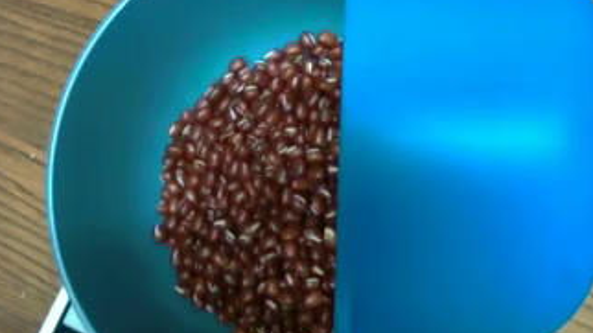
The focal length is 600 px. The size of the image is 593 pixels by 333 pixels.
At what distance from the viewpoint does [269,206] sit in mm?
228

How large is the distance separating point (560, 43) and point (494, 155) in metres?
0.025

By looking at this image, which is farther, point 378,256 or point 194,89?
point 194,89

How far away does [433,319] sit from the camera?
9.9cm

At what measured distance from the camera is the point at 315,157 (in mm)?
230

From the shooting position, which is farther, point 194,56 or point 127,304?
point 194,56

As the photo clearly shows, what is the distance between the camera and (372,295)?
0.096m

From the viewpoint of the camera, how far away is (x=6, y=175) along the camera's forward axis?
0.292 meters

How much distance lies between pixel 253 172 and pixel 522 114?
14.7 centimetres

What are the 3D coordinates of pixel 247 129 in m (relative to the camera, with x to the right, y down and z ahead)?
(-0.018, -0.014, 0.236)

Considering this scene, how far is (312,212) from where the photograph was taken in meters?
0.226

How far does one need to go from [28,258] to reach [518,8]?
25.5 centimetres

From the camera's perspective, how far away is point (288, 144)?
0.233m

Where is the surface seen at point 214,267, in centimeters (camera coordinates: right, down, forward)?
(-3.0, 3.9, 22.8)

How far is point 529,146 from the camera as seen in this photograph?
0.094 meters

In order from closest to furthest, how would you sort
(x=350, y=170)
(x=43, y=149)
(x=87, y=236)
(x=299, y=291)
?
(x=350, y=170) < (x=87, y=236) < (x=299, y=291) < (x=43, y=149)

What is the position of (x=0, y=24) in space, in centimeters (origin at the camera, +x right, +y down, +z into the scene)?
(-13.8, -6.6, 30.2)

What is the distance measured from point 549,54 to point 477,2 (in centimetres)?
1.5

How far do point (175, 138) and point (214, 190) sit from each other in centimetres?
2.7

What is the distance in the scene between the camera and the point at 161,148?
0.237 meters

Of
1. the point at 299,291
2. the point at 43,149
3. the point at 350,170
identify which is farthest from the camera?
the point at 43,149

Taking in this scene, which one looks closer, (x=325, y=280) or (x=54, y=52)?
(x=325, y=280)

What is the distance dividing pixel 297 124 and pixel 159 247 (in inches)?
2.77
